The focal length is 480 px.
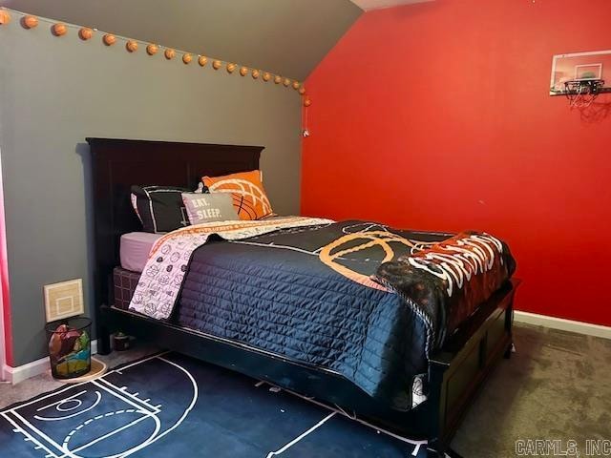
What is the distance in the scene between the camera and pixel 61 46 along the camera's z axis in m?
2.51

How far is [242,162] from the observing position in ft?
12.0

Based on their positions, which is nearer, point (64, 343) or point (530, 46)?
point (64, 343)

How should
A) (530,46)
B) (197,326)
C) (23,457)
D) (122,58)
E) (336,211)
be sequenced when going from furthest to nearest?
(336,211)
(530,46)
(122,58)
(197,326)
(23,457)

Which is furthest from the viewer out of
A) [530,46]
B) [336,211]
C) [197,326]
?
[336,211]

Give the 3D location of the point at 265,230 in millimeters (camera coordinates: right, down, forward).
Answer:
(-232, 8, 2812)

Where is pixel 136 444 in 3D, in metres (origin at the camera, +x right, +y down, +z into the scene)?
(-0.67, 0.86, 1.92)

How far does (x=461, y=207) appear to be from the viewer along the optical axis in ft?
12.2

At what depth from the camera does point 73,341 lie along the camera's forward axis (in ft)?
8.10

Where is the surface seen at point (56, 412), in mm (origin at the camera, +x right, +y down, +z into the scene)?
(-1113, 823, 2148)

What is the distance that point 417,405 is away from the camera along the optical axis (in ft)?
5.80

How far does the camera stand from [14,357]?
2.45 m

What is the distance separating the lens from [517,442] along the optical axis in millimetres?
2016

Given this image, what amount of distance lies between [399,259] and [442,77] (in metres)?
2.10

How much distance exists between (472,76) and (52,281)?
3.13 meters

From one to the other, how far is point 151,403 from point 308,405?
2.41ft

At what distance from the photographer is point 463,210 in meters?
3.72

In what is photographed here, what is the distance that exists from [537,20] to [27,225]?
11.3 feet

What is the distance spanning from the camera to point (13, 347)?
244cm

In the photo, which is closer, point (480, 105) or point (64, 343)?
point (64, 343)

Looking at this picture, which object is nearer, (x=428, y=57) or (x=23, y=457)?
(x=23, y=457)

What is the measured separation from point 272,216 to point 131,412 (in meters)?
1.70

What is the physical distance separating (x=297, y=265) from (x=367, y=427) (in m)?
0.76
